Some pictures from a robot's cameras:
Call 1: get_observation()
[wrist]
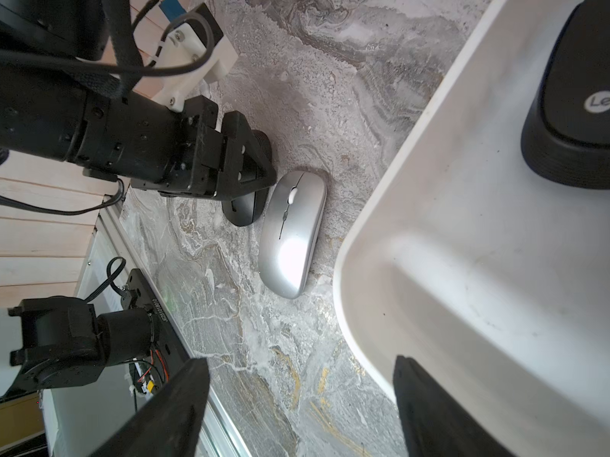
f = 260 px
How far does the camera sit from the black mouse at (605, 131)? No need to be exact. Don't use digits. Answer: Twelve centimetres
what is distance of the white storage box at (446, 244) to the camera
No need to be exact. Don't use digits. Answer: Seventeen centimetres
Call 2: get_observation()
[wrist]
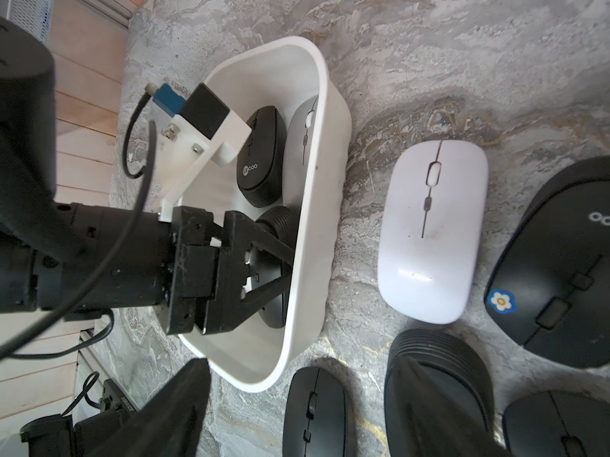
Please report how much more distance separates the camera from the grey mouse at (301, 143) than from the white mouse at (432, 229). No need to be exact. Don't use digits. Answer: Six centimetres
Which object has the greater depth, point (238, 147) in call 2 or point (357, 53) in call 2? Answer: Point (357, 53) in call 2
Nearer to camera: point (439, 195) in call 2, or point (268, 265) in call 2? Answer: Point (439, 195) in call 2
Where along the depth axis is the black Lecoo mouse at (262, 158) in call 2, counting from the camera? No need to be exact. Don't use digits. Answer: Twenty-four centimetres
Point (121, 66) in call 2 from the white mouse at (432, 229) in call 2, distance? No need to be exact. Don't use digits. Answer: Seventy-four centimetres
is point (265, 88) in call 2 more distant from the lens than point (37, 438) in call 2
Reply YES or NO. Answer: NO
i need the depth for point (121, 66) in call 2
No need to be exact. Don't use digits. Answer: Fifty-eight centimetres
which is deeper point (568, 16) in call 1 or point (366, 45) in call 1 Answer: Point (366, 45) in call 1
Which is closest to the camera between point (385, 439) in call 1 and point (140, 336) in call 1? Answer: Point (385, 439) in call 1
